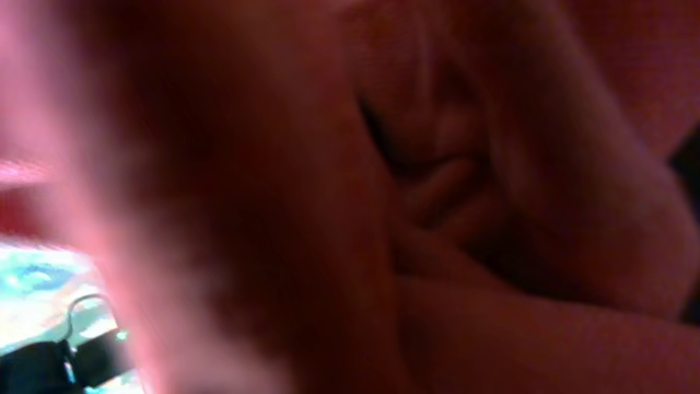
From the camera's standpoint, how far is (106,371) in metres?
0.473

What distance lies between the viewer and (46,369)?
45.9cm

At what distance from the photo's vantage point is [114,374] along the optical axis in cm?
47.4

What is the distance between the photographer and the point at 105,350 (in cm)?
48.9
